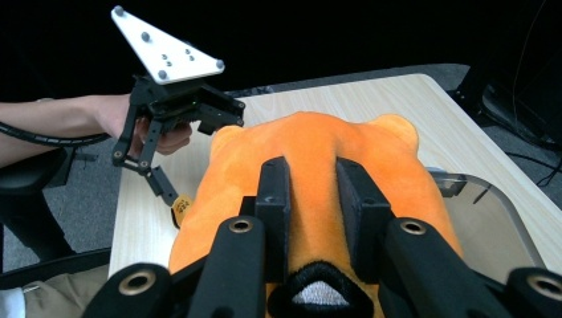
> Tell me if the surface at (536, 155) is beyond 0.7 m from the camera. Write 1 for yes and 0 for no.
1
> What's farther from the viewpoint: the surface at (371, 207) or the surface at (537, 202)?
the surface at (537, 202)
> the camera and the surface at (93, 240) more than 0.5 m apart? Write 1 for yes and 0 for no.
1
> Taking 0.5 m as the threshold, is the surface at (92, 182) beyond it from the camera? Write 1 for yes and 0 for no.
1
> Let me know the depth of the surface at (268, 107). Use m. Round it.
roughly 0.53 m
